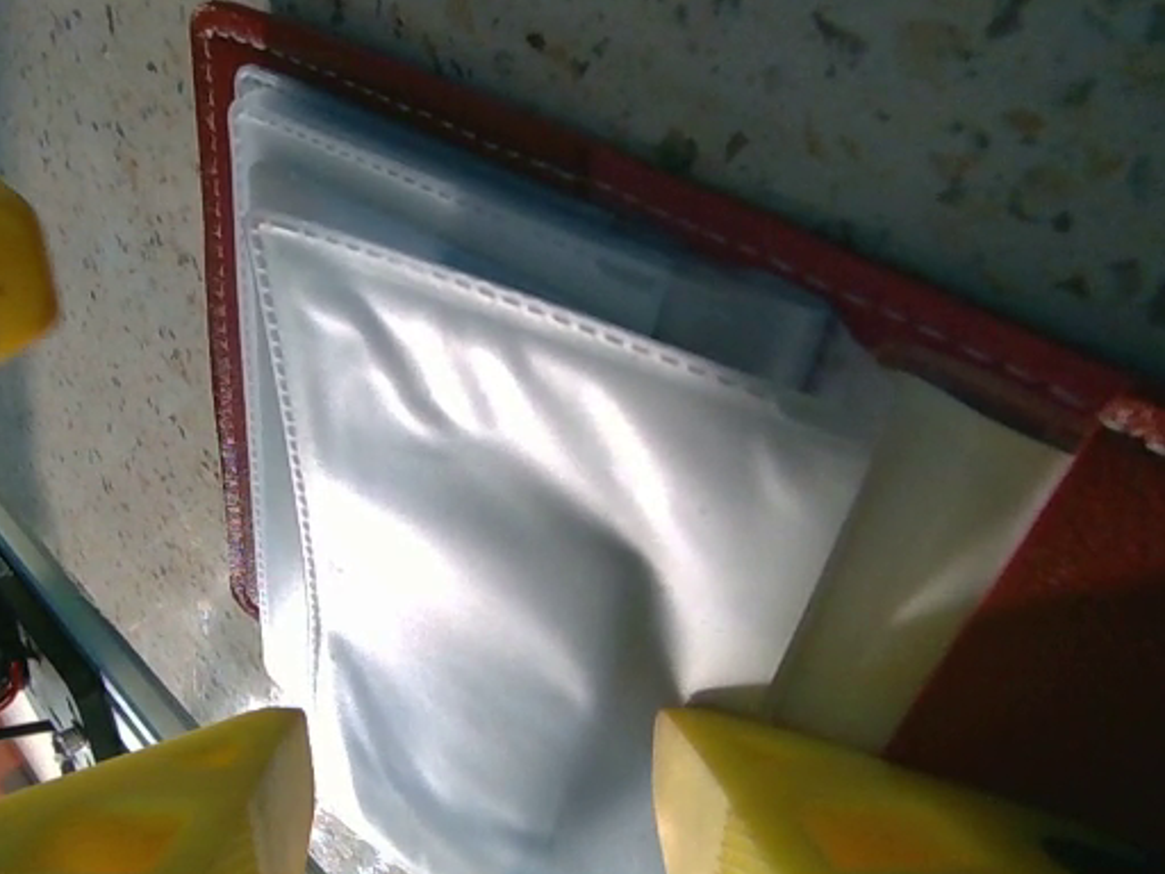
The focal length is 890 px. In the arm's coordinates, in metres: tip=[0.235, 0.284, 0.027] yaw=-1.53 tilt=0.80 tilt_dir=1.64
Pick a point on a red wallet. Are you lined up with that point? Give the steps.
Red wallet: pixel (1056, 702)
Going straight down, the gripper lands at: (558, 695)
Error right in the picture: about 0.042 m
Error up in the picture: about 0.026 m
Picture right, in the arm's axes = (cos(yaw), sin(yaw)) = (cos(-1.53), sin(-1.53)) = (0.041, -0.999)
Picture up, in the arm's axes = (-sin(yaw), cos(yaw)) = (0.999, 0.041)
Move = error right * picture right + error up * picture up = 0.042 * (0.041, -0.999) + 0.026 * (0.999, 0.041) = (0.028, -0.041) m
New position = tip + move = (0.235, 0.284) + (0.028, -0.041) = (0.263, 0.243) m
Distance to move = sqrt(0.028^2 + (-0.041)^2) = 0.050 m
Lined up (within 0.02 m)? 0.050 >= 0.02, so no
